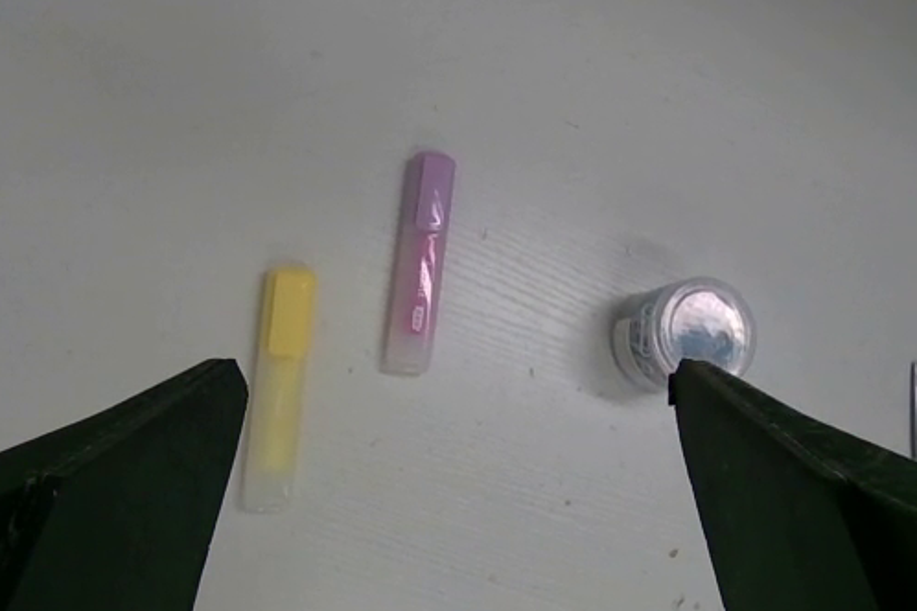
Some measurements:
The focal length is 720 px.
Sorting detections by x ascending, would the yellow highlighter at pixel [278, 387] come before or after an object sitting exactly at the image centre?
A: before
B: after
A
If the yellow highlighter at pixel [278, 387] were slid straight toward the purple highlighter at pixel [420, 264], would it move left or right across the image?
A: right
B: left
A
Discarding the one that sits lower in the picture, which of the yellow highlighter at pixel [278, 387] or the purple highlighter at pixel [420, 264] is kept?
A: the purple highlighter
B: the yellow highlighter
A
